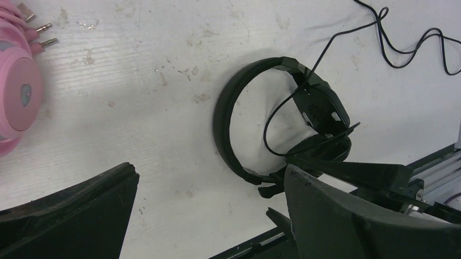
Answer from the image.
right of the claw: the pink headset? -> no
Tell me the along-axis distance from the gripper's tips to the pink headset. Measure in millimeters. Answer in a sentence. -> Only counting the approach direction, the pink headset is forward of the fingertip plane by 48 millimetres.
